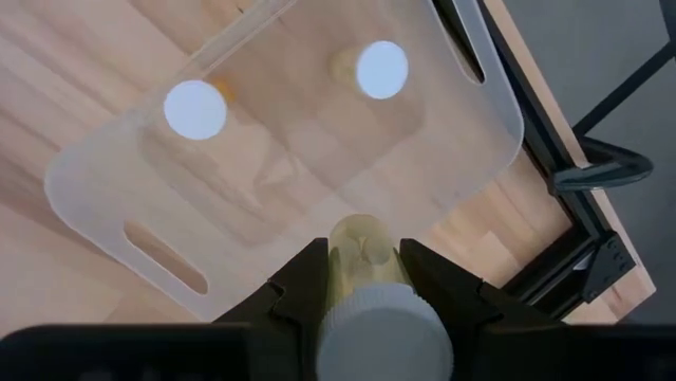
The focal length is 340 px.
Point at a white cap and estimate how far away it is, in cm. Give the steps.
Pixel: (383, 337)
Edge pixels: (320, 332), (445, 332)
Apparent size = 445 − 320 = 125 px
Physical size ≈ 2.3 cm
Distance from the camera = focal length × physical size / apparent size = 340 × 2.3 / 125 = 6.3 cm
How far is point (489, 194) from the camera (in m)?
0.296
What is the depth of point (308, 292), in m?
0.069
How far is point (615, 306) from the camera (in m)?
0.404
